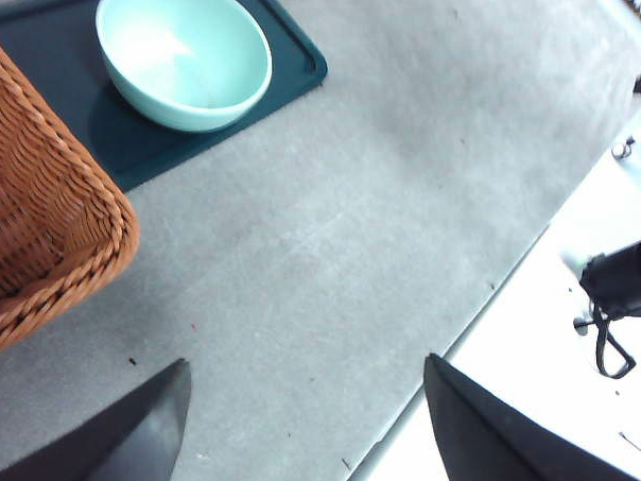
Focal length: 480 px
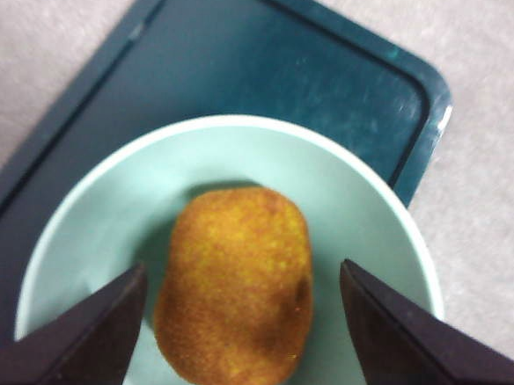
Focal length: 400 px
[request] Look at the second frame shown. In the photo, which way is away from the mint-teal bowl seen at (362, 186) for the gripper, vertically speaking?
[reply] down
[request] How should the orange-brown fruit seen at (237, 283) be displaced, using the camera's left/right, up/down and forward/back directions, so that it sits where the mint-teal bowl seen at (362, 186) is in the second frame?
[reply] right 41 millimeters, up 31 millimeters, forward 4 millimeters
